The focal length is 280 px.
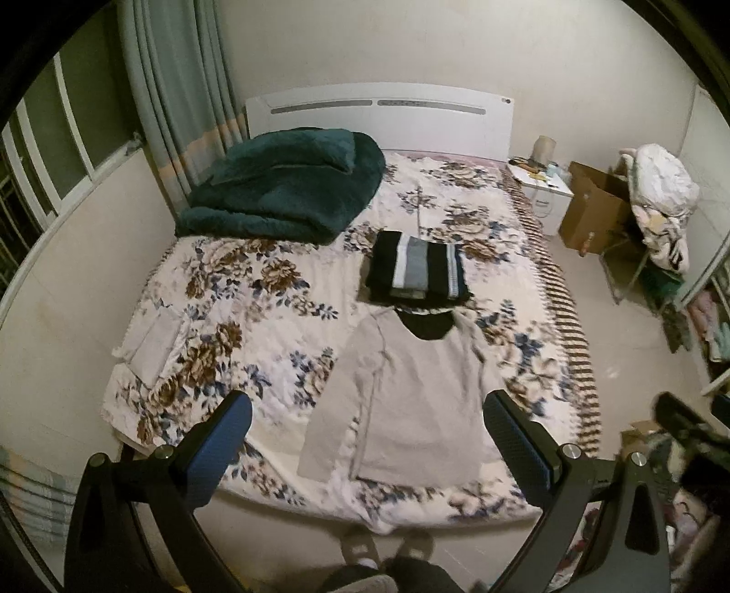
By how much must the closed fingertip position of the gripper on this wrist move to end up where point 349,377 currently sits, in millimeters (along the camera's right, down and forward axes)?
(-48, 147, 578)

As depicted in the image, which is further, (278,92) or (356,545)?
(278,92)

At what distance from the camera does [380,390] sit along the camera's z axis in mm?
682

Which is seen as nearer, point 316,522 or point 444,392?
point 444,392

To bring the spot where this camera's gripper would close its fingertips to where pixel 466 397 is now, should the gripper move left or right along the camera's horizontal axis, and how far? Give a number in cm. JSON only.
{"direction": "right", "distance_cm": 24.7}

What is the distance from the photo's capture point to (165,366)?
0.719m

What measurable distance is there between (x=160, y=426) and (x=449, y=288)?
981mm

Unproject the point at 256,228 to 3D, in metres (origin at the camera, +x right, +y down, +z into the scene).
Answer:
(-0.454, -0.319, 1.034)

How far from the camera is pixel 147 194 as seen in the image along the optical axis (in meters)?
1.035

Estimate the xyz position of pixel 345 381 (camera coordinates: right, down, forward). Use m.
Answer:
(-0.059, 0.193, 0.701)

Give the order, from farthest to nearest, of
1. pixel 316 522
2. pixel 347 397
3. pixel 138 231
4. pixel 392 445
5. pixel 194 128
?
pixel 194 128, pixel 138 231, pixel 316 522, pixel 347 397, pixel 392 445

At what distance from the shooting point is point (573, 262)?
5.264 feet

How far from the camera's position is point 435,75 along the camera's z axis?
125.4 cm

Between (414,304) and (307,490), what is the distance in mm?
602

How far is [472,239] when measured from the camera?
101.8 cm

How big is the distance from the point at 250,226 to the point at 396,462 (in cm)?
99.6

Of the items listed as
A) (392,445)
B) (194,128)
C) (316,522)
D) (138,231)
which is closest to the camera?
(392,445)

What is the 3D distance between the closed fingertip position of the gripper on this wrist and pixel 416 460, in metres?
0.570

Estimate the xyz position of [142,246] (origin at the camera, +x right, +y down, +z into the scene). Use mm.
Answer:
(-1161, -310, 1058)

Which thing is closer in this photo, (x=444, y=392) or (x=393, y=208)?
(x=444, y=392)

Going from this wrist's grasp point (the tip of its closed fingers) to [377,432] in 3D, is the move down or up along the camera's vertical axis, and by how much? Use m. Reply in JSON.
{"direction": "down", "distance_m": 0.263}

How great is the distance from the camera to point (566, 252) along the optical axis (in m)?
1.663

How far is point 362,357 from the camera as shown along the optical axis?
0.734 m

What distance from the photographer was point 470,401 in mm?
637

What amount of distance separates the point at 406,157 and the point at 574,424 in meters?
1.602

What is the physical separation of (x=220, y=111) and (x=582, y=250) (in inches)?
107.98

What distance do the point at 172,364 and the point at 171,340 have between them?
8.0 cm
